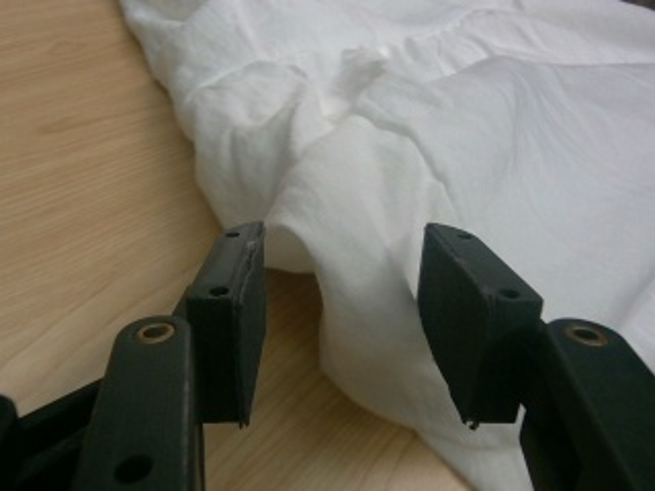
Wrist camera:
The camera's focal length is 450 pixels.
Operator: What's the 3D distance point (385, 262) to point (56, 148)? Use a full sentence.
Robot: A straight line from point (385, 262) to point (56, 148) would be 18.0 cm long.
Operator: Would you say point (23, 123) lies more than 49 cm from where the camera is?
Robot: Nope
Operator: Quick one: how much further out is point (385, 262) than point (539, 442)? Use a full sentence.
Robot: With point (539, 442) set to zero depth, point (385, 262) sits at 4.3 cm.
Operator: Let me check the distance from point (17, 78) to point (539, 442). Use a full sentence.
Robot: distance from point (17, 78) to point (539, 442) is roughly 27.8 cm
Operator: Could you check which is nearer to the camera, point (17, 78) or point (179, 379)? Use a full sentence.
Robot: Of point (17, 78) and point (179, 379), nearest the camera position is point (179, 379).
